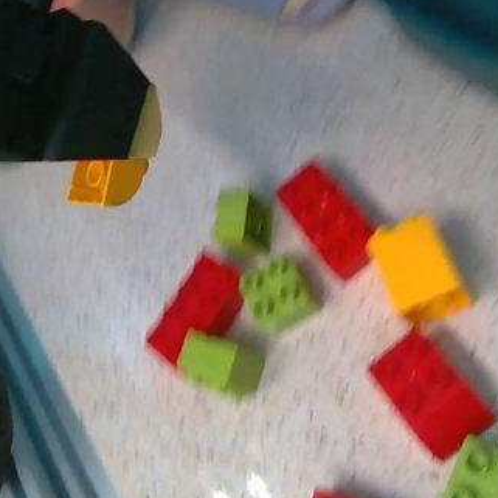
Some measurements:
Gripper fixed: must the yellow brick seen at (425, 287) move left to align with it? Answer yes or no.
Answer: Yes
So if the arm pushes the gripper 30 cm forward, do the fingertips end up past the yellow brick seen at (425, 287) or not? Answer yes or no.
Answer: Yes
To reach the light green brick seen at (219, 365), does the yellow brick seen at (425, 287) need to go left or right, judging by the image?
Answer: Left
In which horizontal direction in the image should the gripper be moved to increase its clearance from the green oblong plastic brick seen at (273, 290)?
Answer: Left
